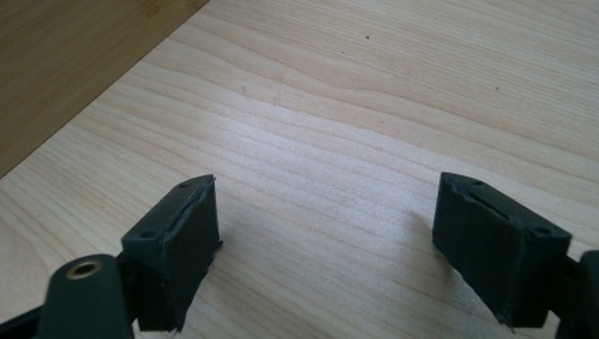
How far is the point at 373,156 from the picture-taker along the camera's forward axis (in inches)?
4.73

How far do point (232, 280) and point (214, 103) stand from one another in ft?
0.246

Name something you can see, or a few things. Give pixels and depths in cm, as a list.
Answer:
- box wall (64, 64): 11.8 cm

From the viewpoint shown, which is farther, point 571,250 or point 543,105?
point 543,105

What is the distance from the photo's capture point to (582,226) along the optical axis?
106 millimetres

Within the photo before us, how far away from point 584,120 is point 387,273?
0.361 feet

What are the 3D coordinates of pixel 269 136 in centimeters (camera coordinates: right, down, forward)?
(-1.2, -1.3, 12.5)

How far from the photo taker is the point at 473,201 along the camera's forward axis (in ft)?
0.239

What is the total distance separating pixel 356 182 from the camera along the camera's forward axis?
11.4 centimetres

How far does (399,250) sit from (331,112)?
62mm

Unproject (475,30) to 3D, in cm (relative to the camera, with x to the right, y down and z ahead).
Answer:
(9.1, -7.2, 15.8)

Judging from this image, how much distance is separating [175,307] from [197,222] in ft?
0.062

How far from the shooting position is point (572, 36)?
0.154 m

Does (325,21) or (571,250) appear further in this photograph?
(325,21)

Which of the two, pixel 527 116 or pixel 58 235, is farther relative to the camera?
pixel 527 116

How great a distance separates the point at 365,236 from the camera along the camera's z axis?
0.343 feet

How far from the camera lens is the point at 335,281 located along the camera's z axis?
0.319 ft

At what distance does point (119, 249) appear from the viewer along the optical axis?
102 mm
